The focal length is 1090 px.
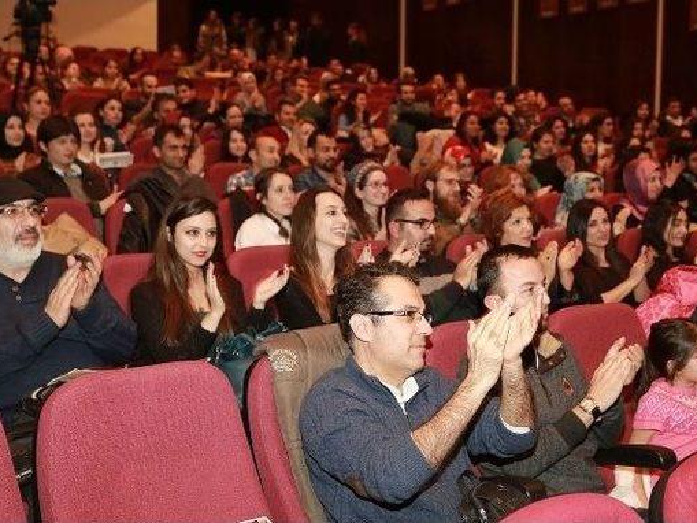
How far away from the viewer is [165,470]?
8.10 ft

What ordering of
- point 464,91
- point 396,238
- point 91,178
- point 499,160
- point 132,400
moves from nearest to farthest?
point 132,400
point 396,238
point 91,178
point 499,160
point 464,91

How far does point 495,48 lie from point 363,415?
1334cm

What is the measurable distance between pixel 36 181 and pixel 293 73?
8.74 meters

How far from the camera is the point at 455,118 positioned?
36.3 ft

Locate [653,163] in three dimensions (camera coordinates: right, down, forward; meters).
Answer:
(1.86, -0.60, 6.64)

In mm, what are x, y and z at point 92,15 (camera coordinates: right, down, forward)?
(-3696, -3549, 15841)

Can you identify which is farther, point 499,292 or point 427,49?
point 427,49

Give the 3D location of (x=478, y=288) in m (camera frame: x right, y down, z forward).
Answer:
(0.38, 0.08, 3.20)

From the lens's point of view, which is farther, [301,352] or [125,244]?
[125,244]

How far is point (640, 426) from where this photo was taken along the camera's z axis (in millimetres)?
3315

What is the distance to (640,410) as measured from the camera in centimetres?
335

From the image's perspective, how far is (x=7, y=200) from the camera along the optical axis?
3.34m

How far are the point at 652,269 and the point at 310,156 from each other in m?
3.21

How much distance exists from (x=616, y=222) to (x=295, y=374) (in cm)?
350

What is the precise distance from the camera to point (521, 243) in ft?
15.1

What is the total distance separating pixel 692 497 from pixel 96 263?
2.07 metres

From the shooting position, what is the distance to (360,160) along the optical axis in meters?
6.62

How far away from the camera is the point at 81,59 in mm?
14157

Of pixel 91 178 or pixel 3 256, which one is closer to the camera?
pixel 3 256

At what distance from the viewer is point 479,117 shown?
10.5m

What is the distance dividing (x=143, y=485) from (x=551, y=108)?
11183 mm

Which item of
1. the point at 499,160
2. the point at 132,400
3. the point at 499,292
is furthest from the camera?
the point at 499,160
